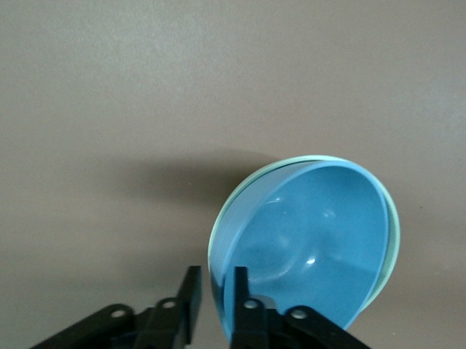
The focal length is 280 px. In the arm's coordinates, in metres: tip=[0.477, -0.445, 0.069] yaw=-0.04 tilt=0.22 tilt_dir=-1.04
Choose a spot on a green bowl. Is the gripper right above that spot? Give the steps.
Green bowl: at (394, 217)
Where the gripper would land: (217, 284)
Offset right in the image: about 0.145 m
Offset up in the image: about 0.011 m
Image right, in the arm's axes = (cos(yaw), sin(yaw)) = (cos(-0.04), sin(-0.04)) = (0.999, -0.040)
Image up, in the arm's axes = (-sin(yaw), cos(yaw)) = (0.040, 0.999)
Move = offset right * image right + offset up * image up = 0.145 * (0.999, -0.040) + 0.011 * (0.040, 0.999) = (0.145, 0.005) m
Target = tip + move = (0.477, -0.445) + (0.145, 0.005) = (0.622, -0.440) m
Length of the move = sqrt(0.145^2 + 0.005^2) = 0.145 m
Lined up (within 0.02 m)? 0.145 >= 0.02, so no
